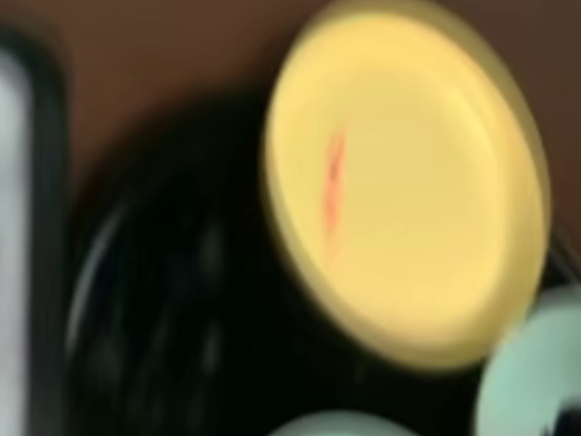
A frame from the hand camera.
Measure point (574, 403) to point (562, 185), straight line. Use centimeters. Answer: Roughly 15.6 cm.
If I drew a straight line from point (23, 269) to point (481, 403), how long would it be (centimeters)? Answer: I get 24.0 cm.
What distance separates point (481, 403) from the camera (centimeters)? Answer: It's 47.0 cm away.
